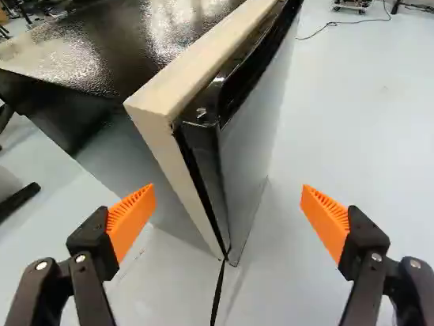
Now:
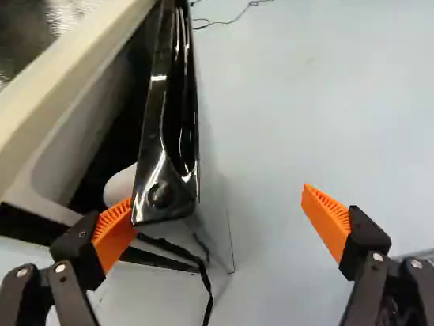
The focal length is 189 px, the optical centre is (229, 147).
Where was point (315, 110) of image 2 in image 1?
[380, 139]
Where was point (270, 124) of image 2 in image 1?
[327, 142]
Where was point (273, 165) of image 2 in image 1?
[322, 182]
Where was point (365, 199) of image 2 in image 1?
[420, 245]
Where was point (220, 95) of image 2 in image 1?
[282, 104]
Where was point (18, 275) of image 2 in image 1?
on the gripper
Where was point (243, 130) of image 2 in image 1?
[297, 142]
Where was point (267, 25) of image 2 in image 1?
[342, 47]
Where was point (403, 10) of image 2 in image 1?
out of view
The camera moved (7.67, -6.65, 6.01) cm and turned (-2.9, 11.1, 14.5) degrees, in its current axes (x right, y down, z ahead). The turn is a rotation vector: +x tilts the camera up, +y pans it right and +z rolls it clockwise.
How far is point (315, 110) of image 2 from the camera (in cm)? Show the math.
Same point in image 1: (380, 139)
Lens distortion: small
With the camera's turn undone = (380, 139) rotated by (2.9, -11.1, -14.5) degrees = (322, 102)
Disparity in y = 102 - 110 = -8 px, too small to triangulate
Estimated depth ≈ 122.2 cm
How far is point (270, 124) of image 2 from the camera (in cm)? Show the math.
Same point in image 1: (327, 142)
Lens distortion: small
With the camera's turn undone = (327, 142) rotated by (2.9, -11.1, -14.5) degrees = (280, 115)
Disparity in x = 280 - 270 = 10 px
Pixels from centre = 280 - 229 = 51 px
Depth = (focal length * move right - pixels from centre * move ahead) / disparity = (189 * 7.67 - 51 * 6.01) / 10 = (1449.63 - 306.51) / 10 = 1143.12 / 10 = 114.3 cm
